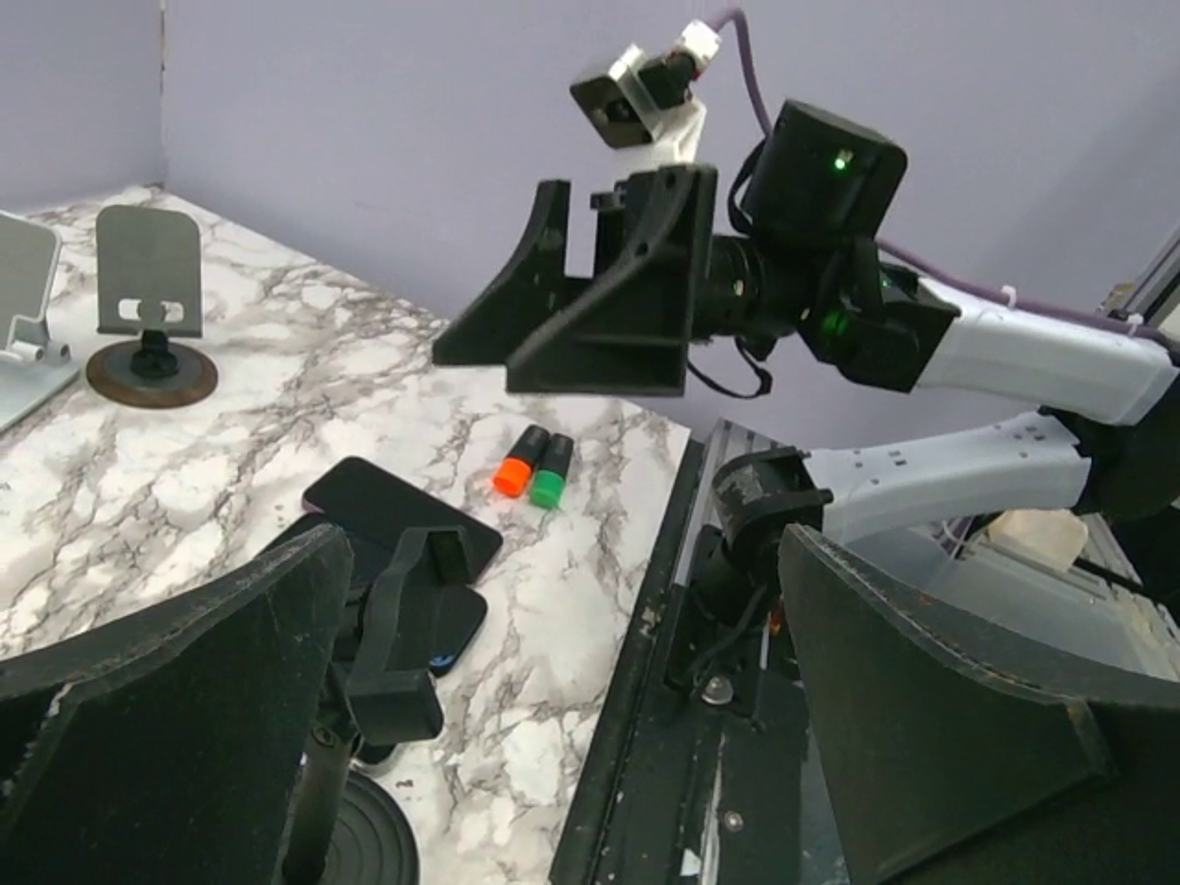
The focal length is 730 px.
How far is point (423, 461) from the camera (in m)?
0.630
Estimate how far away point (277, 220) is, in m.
0.878
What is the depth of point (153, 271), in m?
0.546
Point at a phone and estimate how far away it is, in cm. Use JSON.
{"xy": [371, 502], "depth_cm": 55.6}
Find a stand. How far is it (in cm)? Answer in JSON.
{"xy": [39, 367], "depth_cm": 55.1}
